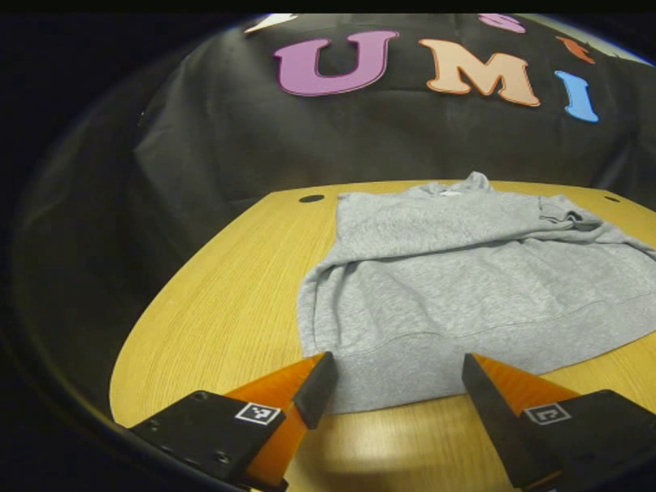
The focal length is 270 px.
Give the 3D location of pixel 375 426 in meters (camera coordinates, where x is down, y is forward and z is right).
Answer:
(0.116, 0.113, 0.019)

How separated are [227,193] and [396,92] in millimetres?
541

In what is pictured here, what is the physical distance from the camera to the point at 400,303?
190 millimetres

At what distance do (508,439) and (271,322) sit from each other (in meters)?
0.202

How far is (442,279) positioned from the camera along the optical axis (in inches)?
8.69

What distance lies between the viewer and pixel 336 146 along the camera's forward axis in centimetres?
63.4

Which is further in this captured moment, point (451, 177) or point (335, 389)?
point (451, 177)

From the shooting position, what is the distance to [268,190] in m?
0.697

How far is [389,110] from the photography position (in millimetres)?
577

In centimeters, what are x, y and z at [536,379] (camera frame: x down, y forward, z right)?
(6.9, 7.4, 9.0)

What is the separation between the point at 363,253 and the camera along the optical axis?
27.5 centimetres

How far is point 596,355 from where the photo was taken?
0.093 m

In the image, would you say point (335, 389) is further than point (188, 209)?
No

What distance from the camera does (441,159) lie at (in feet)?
2.036

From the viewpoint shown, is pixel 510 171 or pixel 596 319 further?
pixel 510 171

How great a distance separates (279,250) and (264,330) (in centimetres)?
16.1

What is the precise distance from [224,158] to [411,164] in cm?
51.4

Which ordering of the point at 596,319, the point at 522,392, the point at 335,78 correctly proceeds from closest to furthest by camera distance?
the point at 522,392, the point at 596,319, the point at 335,78

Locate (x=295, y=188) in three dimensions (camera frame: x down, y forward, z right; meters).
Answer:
(-0.176, 0.691, -0.094)

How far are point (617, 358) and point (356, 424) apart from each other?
20.7cm

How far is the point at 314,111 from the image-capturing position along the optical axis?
23.18 inches

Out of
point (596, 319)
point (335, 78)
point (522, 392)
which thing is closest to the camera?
point (522, 392)

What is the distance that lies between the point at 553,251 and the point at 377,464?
0.311 metres
